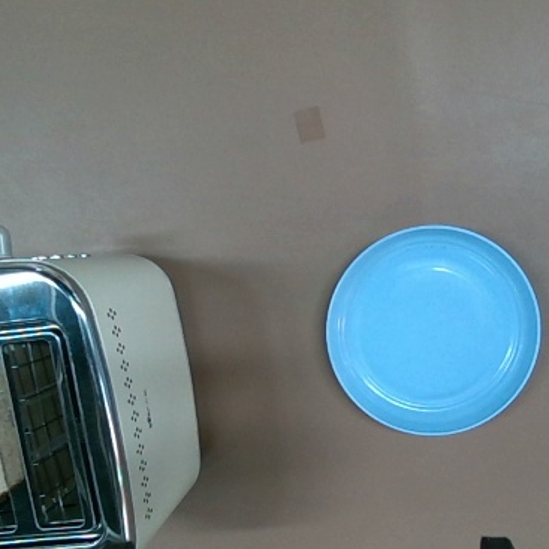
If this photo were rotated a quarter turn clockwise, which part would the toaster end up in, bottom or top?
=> top
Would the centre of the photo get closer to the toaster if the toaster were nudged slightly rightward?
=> yes
